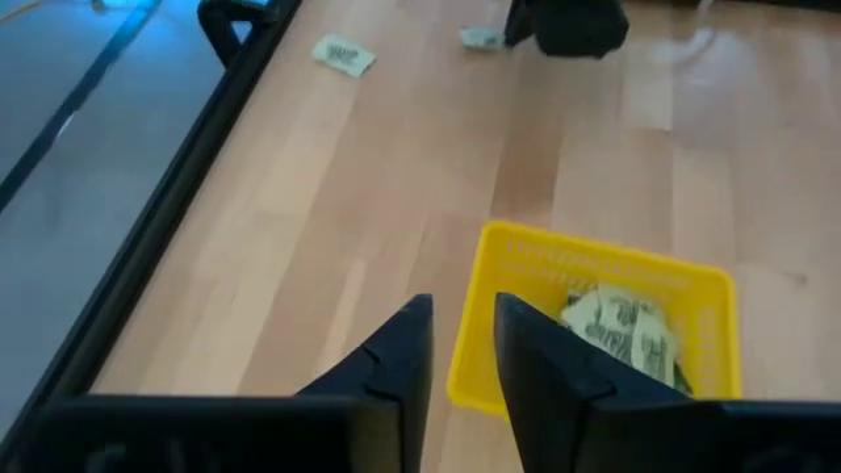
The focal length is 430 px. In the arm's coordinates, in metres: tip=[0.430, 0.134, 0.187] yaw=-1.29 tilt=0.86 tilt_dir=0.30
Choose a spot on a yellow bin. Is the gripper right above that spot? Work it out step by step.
Yellow bin: at (535, 263)
Spot straight below the gripper: (451, 398)
Gap right in the picture ≈ 0.060 m
Gap up in the picture ≈ 0.090 m
Picture right, in the arm's axes = (cos(yaw), sin(yaw)) = (cos(-1.29), sin(-1.29)) = (0.277, -0.961)
Picture up, in the arm's axes = (-sin(yaw), cos(yaw)) = (0.961, 0.277)
Move = gap right · picture right + gap up · picture up = 0.060 · (0.277, -0.961) + 0.090 · (0.961, 0.277) = (0.103, -0.033) m
Goal = tip + move = (0.430, 0.134) + (0.103, -0.033) = (0.533, 0.101) m
Distance to move = √(0.103² + (-0.033)²) = 0.108 m
Lined up (within 0.02 m)? 0.108 ≥ 0.02, so no
